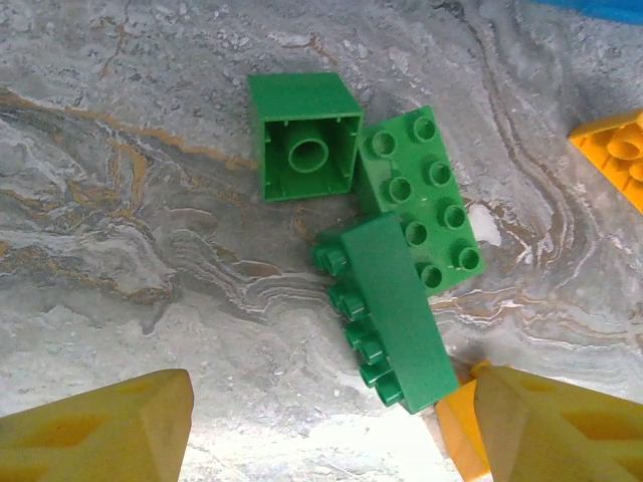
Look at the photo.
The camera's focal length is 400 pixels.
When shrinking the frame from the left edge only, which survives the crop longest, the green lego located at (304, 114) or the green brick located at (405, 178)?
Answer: The green brick.
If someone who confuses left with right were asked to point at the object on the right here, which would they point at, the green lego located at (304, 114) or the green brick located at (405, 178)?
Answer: The green lego.
